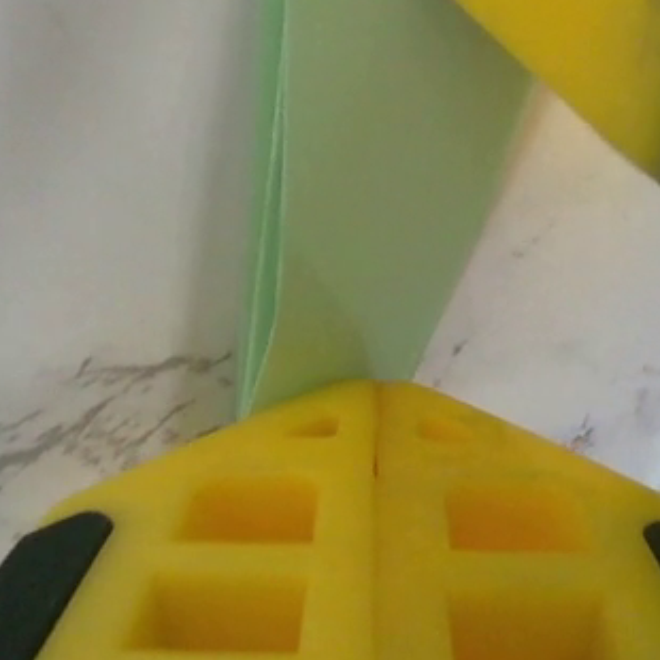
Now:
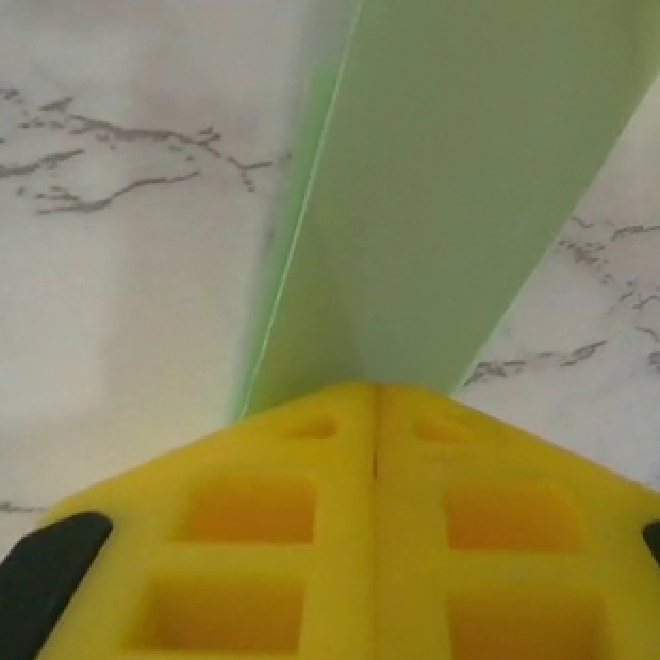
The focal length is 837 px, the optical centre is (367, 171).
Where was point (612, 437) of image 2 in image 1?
hidden
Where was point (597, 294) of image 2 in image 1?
hidden
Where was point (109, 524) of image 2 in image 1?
on the gripper
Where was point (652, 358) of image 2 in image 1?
hidden
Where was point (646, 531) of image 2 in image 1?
on the gripper
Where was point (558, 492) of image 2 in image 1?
on the gripper
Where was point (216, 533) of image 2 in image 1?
on the gripper
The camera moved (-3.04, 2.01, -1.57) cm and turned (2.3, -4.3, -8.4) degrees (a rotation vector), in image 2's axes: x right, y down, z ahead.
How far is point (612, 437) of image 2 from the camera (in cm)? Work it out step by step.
Match in image 1: hidden, so can't triangulate
Depth ≈ 11.5 cm
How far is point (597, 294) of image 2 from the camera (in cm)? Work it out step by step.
Match in image 1: hidden, so can't triangulate
Depth ≈ 11.0 cm
